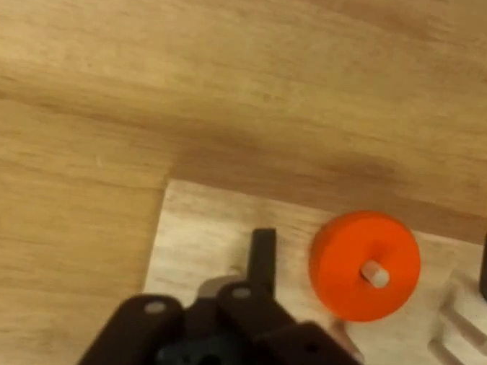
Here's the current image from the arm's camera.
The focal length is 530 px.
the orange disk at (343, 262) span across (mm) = 36
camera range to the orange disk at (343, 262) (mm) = 162
